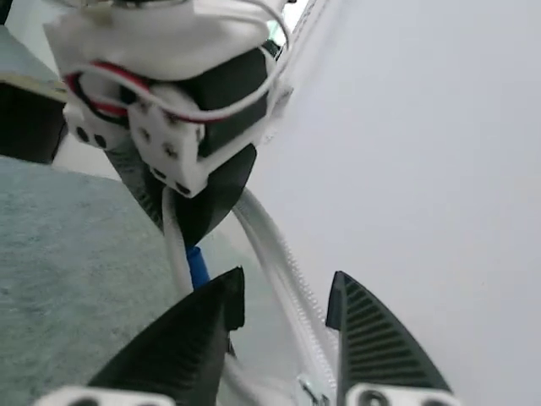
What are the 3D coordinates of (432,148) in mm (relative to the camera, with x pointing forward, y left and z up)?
(474, -190, 68)

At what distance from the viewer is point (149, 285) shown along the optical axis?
41.7cm

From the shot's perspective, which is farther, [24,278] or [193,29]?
[24,278]

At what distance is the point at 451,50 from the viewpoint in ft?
1.55

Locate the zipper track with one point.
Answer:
(284, 253)

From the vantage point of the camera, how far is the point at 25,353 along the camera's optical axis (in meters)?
0.27

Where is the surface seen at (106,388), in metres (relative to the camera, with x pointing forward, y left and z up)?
(0.074, 0.034, -0.036)

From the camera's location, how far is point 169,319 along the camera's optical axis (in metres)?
0.10

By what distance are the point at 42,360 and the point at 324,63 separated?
507 millimetres

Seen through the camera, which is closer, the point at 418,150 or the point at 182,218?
the point at 182,218

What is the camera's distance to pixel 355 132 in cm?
53.6

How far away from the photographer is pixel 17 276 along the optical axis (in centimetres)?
33.5

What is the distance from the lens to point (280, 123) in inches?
24.27

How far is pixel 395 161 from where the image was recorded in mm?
498

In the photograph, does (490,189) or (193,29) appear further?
(490,189)

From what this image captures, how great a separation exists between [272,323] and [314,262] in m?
0.12

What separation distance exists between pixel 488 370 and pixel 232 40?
0.45m

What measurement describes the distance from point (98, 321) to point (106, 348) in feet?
0.10
